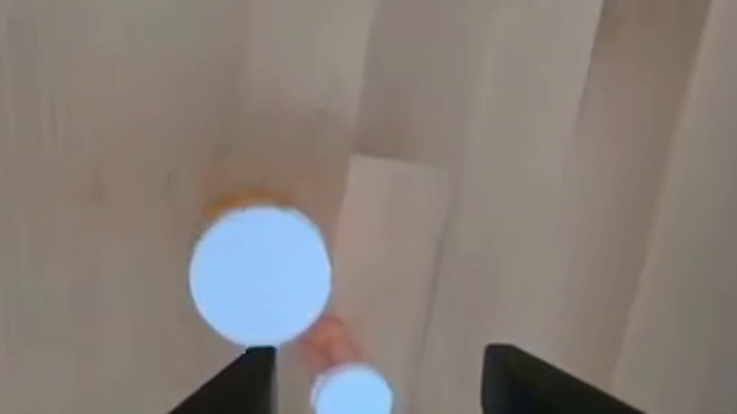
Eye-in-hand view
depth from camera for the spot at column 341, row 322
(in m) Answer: 0.293 m
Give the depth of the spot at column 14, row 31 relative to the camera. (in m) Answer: 0.250 m
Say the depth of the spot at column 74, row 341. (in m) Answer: 0.272 m
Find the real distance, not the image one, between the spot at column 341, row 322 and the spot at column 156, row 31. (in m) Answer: 0.138 m
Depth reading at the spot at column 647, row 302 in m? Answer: 0.323 m
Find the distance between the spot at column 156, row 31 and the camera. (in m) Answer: 0.261 m
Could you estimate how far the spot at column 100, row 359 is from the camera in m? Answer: 0.275 m
